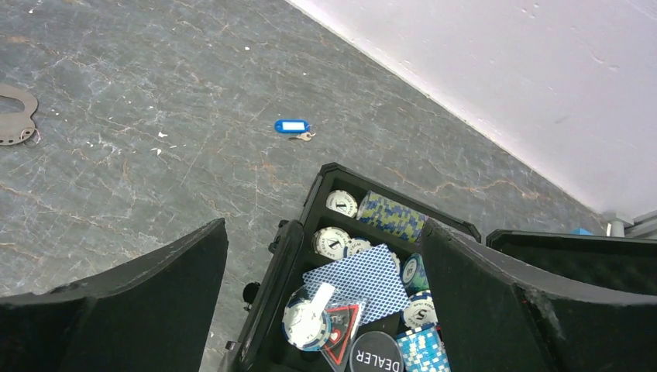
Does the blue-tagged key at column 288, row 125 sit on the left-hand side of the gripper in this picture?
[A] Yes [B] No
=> A
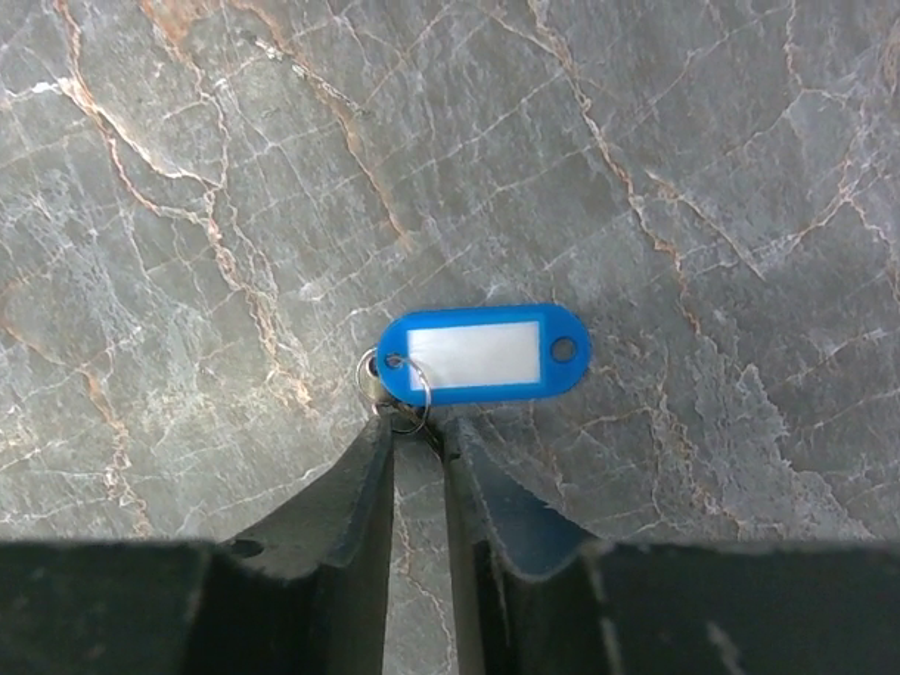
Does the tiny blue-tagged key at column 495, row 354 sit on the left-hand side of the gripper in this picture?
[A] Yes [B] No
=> B
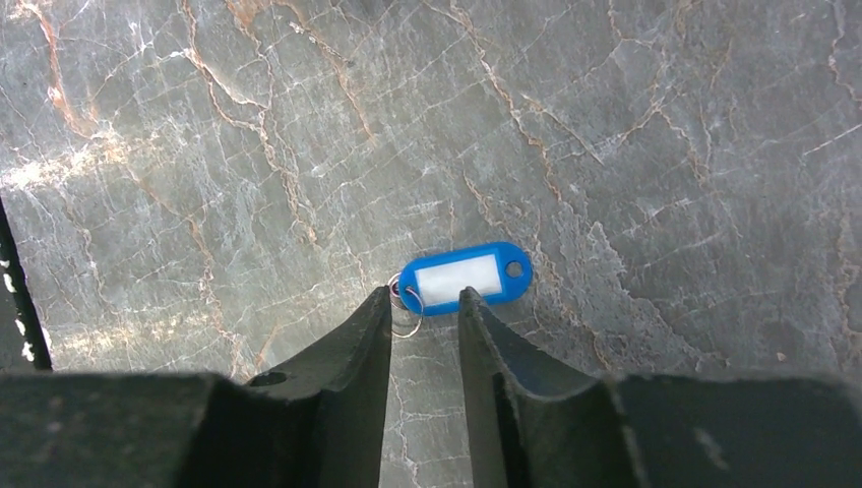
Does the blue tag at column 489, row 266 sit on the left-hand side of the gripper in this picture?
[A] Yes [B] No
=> B
